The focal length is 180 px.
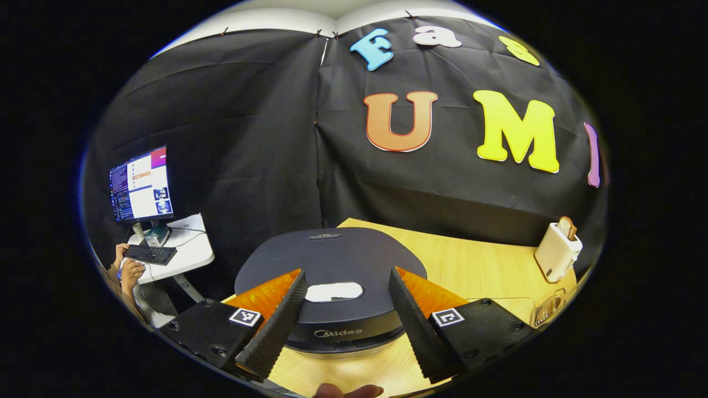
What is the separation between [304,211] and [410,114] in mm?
699

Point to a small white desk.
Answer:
(191,260)

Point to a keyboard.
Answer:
(149, 254)

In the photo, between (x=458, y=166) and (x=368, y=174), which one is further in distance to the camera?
(x=368, y=174)

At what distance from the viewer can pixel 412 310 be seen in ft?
0.26

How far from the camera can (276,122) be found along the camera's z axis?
2.266 ft

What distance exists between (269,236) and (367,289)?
0.84 m

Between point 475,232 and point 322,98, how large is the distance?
93.9 cm

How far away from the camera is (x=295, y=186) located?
81.7 centimetres

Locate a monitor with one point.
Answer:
(141, 186)

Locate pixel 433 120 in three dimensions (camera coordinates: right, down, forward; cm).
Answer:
(28.2, -32.0, 50.6)

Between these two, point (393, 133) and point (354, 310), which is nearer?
point (354, 310)

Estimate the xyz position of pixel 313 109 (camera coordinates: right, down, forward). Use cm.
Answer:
(-18.9, -50.2, 72.9)

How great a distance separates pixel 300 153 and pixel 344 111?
0.30 metres

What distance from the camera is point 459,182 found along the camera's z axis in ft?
1.66

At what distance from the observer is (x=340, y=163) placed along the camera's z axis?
77.4 centimetres

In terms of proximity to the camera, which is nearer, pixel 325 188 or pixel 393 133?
pixel 393 133

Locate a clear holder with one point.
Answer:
(548, 309)

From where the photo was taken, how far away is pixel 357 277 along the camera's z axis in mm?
156

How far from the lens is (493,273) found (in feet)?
1.12

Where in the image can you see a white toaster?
(558,251)

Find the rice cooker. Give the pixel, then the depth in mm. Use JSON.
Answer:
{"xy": [331, 276], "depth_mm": 159}

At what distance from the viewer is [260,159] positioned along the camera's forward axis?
0.72 m
